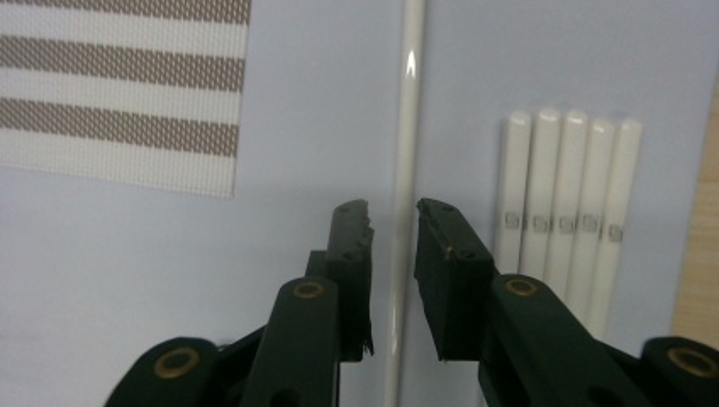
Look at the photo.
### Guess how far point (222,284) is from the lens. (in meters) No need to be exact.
0.14

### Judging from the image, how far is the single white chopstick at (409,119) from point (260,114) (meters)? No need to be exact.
0.05

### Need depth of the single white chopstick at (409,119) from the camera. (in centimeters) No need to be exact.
12

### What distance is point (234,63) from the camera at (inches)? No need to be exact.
5

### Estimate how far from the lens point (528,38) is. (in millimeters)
116

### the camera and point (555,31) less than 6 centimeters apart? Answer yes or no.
No

